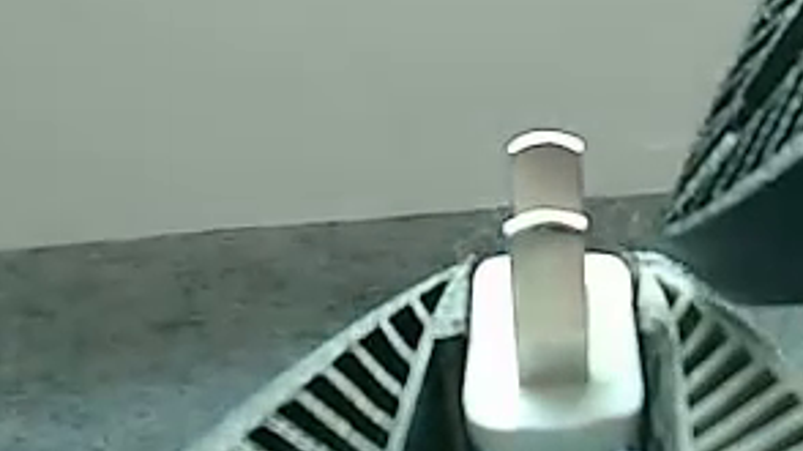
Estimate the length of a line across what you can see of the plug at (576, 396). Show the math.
Physical span ≈ 1.6 cm
Endpoints: (462, 396), (643, 396)
Span in the image = 643 - 462 = 181 px
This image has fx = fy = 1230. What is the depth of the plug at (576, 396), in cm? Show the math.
Distance = focal length * physical span / span in the image = 1230 * 1.6 / 181 = 10.9 cm
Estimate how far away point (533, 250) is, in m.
0.110
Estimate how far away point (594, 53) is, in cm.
56.2
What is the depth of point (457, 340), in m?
0.113
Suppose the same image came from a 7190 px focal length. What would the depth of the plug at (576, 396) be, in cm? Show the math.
Distance = focal length * physical span / span in the image = 7190 * 1.6 / 181 = 63.6 cm
